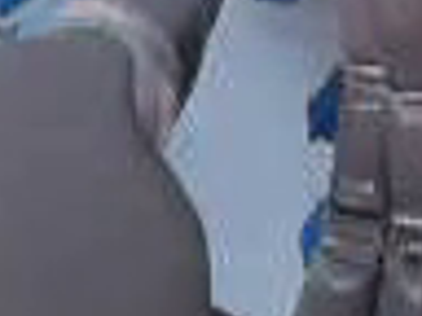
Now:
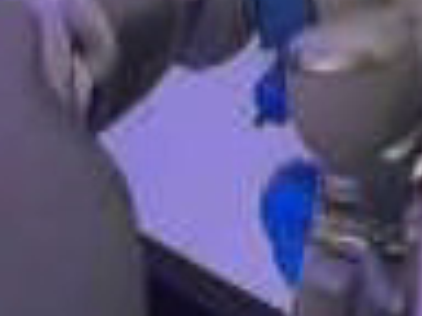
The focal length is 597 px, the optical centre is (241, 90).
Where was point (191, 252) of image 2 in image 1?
[222, 296]
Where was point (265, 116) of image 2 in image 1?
[317, 131]
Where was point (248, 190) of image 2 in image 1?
[287, 225]
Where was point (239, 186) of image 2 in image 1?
[278, 220]
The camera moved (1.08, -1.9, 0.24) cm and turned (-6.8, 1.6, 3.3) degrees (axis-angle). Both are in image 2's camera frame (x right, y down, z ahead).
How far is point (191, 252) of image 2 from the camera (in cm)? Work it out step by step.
Same point in image 1: (222, 296)
Lens distortion: too large to triangulate
Depth ≈ 33.7 cm
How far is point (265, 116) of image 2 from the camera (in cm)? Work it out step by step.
Same point in image 1: (317, 131)
Lens distortion: too large to triangulate
Depth ≈ 17.7 cm
